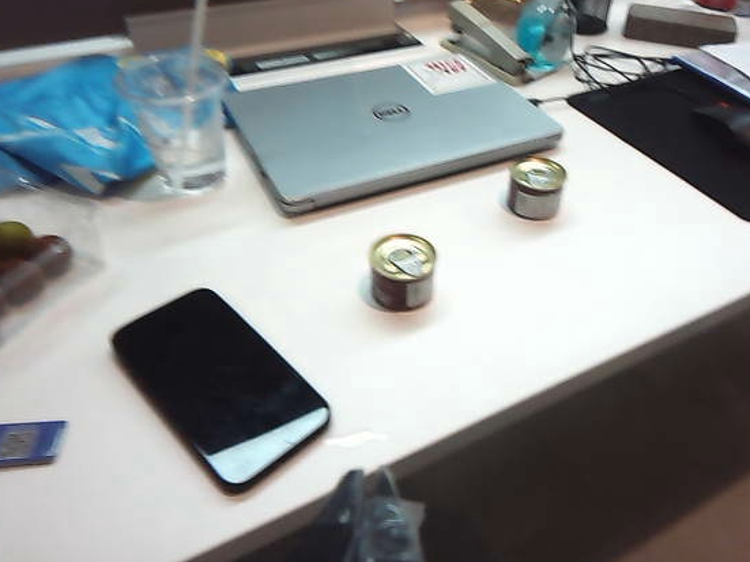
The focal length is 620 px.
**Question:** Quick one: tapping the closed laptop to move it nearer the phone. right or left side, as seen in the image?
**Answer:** right

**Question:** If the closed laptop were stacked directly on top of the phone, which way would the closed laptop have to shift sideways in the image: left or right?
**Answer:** left

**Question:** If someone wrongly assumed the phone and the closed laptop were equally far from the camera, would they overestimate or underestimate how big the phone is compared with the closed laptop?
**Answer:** overestimate

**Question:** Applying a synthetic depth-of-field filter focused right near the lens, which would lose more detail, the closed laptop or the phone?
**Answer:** the closed laptop

